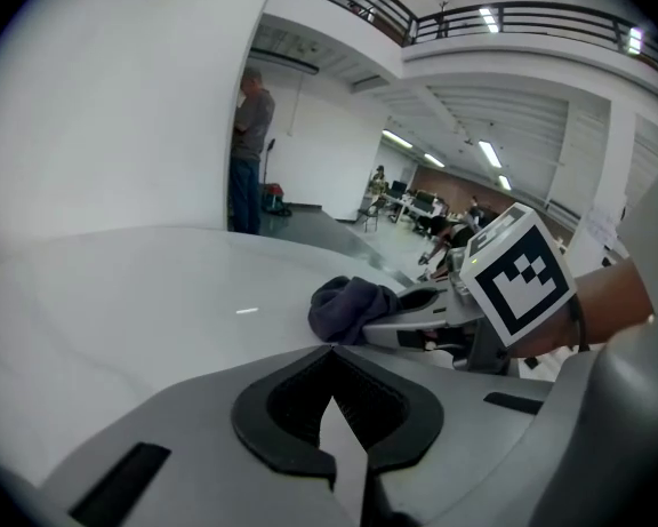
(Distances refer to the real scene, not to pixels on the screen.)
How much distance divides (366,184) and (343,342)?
13.318ft

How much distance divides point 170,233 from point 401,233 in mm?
4742

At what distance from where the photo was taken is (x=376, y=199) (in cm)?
408.7

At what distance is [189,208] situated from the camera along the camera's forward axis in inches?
12.76

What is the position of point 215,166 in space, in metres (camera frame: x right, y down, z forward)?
(-0.249, -0.213, 0.309)

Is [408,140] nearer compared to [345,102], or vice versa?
[345,102]

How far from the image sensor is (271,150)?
8.221ft

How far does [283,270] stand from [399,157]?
564.6 centimetres

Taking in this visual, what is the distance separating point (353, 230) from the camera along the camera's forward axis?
368.9cm

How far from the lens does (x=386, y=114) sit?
2.90m

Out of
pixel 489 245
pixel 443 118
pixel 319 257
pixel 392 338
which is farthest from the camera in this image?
pixel 443 118

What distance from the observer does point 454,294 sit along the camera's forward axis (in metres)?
0.13

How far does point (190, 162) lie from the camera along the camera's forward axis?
27.6cm

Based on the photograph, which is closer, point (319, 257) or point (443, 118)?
point (319, 257)

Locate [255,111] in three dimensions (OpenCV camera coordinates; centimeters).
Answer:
(-58.9, -121.9, 105.4)

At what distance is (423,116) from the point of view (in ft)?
8.69

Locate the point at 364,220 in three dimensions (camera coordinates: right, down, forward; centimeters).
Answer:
(89.2, -107.7, 416.6)

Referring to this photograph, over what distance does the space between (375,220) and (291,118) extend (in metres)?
2.90

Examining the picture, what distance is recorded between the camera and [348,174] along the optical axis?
3353 mm

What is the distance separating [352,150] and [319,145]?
0.72 meters

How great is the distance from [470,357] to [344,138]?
371.2 cm

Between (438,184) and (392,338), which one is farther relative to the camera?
(438,184)

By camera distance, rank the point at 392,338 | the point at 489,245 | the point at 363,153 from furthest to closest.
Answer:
the point at 363,153
the point at 392,338
the point at 489,245
